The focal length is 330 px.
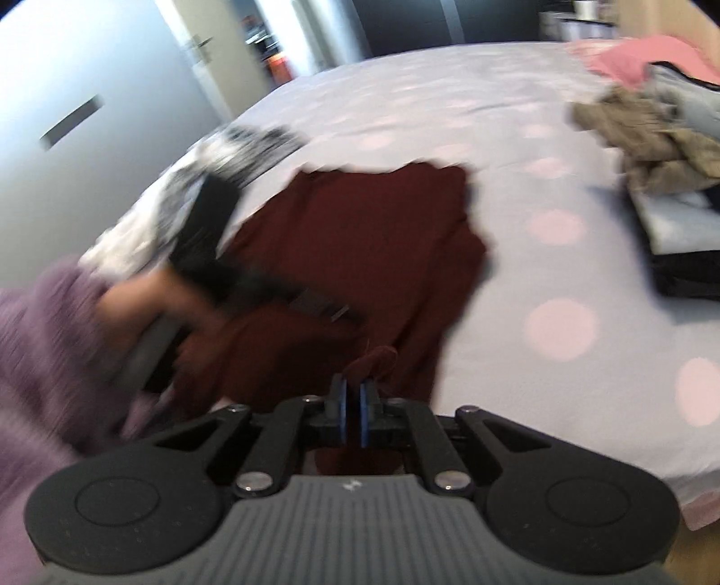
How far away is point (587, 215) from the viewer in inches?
14.26

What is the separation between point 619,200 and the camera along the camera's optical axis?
1.170 feet

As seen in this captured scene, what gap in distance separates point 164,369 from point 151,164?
2.10m

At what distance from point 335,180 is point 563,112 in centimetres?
54.1

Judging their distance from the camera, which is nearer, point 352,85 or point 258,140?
point 258,140

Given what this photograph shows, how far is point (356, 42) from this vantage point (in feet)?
6.95

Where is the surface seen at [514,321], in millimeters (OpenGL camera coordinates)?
(161, -19, -313)

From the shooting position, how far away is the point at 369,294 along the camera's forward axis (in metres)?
0.39

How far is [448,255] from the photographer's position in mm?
377

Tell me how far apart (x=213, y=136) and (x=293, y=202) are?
618mm

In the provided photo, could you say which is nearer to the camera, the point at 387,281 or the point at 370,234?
the point at 387,281

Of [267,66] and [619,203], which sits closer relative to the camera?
[619,203]

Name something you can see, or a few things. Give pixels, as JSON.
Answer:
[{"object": "maroon cloth", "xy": [375, 360]}, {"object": "black-and-white patterned garment", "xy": [189, 189]}, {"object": "door", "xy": [90, 90]}]

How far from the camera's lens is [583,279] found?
311 mm

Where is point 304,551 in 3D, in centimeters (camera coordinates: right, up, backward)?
(-0.7, -3.6, -3.9)

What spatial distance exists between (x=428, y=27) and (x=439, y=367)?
267.8 cm

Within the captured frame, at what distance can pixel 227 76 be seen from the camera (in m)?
2.05

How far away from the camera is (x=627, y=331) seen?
0.840 ft
